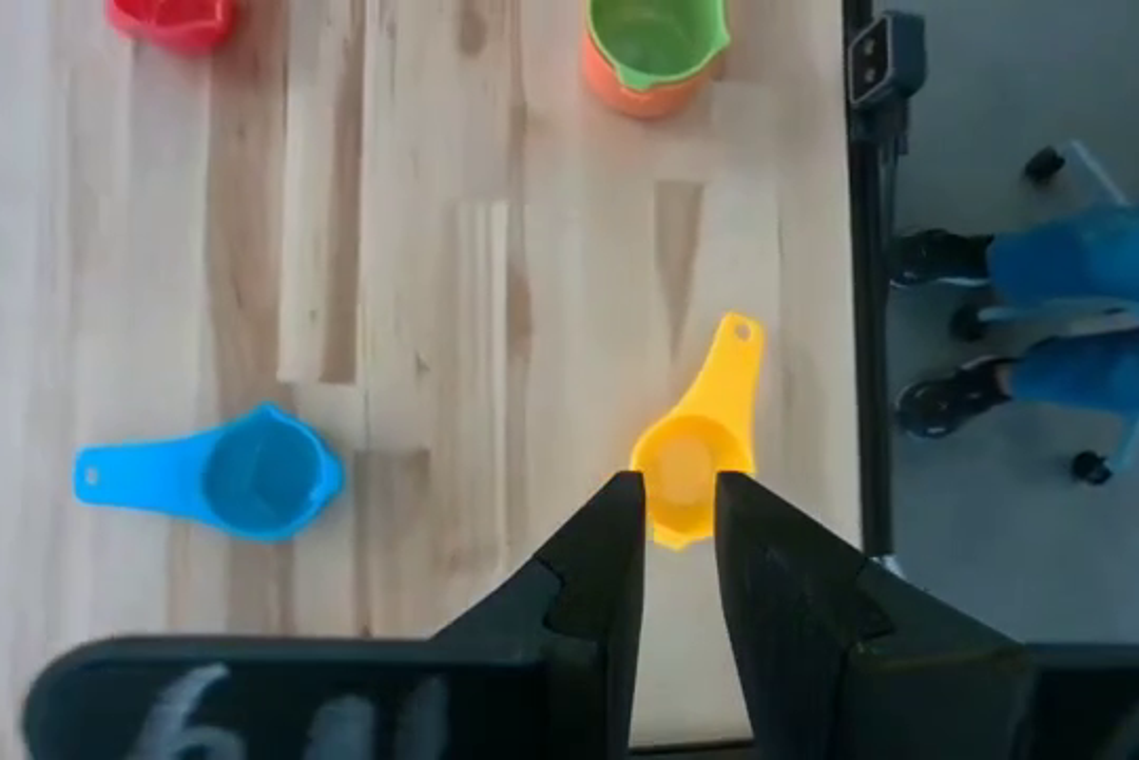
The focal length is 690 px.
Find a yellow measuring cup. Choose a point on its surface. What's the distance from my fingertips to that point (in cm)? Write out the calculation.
Where the fingertips would meet: at (688, 505), depth ≈ 11.0 cm
Yellow measuring cup: at (692, 446), depth ≈ 40.0 cm
Forward = object depth - fingertip depth = 40.0 - 11.0 = 29.0 cm
Right of the fingertips ≈ 3.0 cm
Down from the fingertips ≈ 1.6 cm
Straight-line distance = sqrt(forward^2 + right^2 + down^2) = sqrt(29.0^2 + 3.0^2 + 1.6^2) = 29.2 cm
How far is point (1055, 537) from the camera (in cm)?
135.5
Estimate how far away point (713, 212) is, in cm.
44.5
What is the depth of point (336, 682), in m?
0.035
